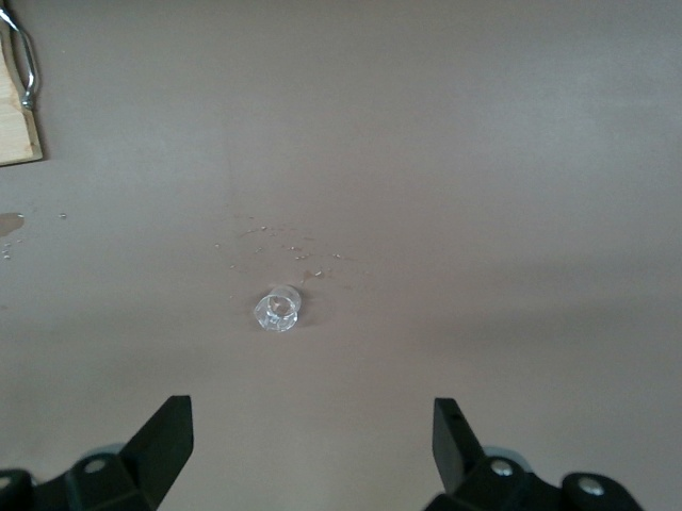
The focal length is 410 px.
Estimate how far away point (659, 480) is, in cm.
58.0
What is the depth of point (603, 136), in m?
0.51
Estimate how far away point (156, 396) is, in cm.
57.9
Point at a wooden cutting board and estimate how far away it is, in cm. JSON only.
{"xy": [16, 116], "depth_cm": 50.5}
